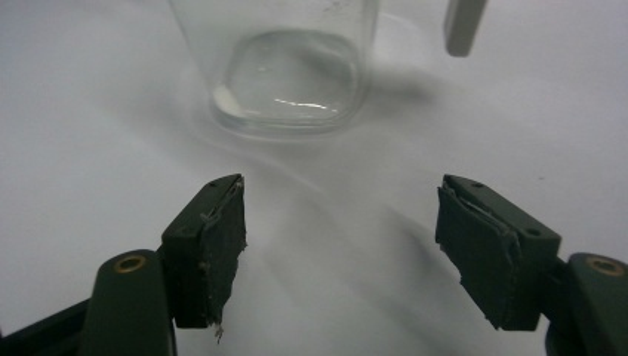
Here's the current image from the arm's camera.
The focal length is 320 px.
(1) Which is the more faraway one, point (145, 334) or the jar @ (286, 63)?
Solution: the jar @ (286, 63)
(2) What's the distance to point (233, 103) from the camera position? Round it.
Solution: 6 inches
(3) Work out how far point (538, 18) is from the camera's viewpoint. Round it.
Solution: 7 inches
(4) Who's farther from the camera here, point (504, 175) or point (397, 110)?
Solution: point (397, 110)
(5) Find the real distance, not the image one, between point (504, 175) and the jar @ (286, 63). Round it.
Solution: 4 inches
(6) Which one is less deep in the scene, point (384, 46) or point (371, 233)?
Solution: point (371, 233)
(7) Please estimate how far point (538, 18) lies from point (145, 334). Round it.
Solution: 9 inches
